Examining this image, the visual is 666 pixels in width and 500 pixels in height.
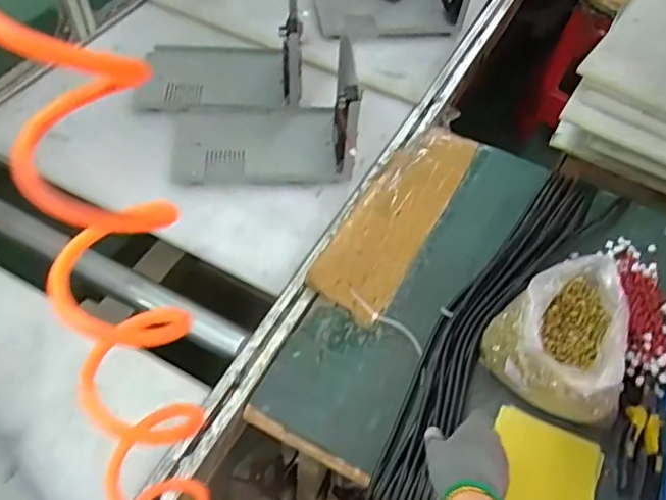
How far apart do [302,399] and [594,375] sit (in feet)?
1.133

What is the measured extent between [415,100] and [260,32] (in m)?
0.422

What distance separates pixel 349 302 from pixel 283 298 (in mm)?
92

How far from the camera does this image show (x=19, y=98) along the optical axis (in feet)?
3.325

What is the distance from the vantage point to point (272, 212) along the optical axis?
2.933 ft

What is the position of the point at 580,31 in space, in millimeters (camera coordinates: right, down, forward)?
(742, -655, 1712)

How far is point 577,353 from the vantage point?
686mm

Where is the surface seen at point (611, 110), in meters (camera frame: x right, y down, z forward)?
(0.451, -0.226, 0.926)

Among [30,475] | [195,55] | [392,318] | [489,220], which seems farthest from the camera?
[195,55]

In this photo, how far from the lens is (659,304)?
817mm

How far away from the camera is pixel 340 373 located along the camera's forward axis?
75.1 centimetres

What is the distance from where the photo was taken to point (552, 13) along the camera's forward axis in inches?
82.12

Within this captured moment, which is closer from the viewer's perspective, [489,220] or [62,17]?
[489,220]

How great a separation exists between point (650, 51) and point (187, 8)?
2.935 feet

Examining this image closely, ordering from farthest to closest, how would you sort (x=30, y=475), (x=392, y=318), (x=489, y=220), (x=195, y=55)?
1. (x=195, y=55)
2. (x=489, y=220)
3. (x=392, y=318)
4. (x=30, y=475)

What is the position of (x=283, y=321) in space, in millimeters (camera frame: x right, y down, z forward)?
(-67, 96, 779)

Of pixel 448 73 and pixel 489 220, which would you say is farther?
pixel 448 73

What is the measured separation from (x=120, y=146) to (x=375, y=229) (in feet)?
1.439

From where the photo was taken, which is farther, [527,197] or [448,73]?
[448,73]

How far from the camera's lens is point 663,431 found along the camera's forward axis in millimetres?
716

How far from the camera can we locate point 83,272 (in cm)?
76.7

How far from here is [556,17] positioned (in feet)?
6.844

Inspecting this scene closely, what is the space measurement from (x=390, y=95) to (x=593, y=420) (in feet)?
2.077
